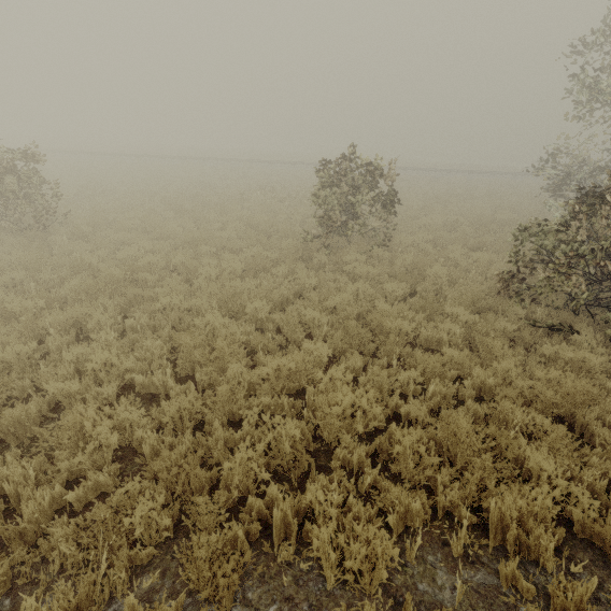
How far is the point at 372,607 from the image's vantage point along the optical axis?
2956mm

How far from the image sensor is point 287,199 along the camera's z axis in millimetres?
17337

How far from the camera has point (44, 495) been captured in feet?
11.6

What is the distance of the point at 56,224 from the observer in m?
12.8

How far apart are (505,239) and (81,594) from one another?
13.9 meters

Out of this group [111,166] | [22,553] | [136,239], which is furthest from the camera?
[111,166]

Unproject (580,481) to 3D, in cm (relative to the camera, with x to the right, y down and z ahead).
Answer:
(324, 206, 400)

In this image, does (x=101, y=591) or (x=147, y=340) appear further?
(x=147, y=340)

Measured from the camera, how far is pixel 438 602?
9.94 feet

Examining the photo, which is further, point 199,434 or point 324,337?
point 324,337

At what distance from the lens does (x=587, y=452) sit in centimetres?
450

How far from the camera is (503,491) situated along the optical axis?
3588mm

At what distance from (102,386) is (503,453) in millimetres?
5517

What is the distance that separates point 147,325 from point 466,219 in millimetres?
15070

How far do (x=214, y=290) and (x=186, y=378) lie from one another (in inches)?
92.1

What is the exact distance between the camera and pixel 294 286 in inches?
335

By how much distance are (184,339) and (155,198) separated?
13.8 meters

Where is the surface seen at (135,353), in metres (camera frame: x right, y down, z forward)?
(-2.83, 0.79, 5.87)

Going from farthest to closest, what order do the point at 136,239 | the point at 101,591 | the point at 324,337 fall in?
the point at 136,239
the point at 324,337
the point at 101,591

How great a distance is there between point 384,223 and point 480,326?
772 centimetres

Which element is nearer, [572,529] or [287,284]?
[572,529]

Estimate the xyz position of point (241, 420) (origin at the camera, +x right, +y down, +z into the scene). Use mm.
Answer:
(-911, 1637, 5028)

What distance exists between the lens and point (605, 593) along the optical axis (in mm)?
3099
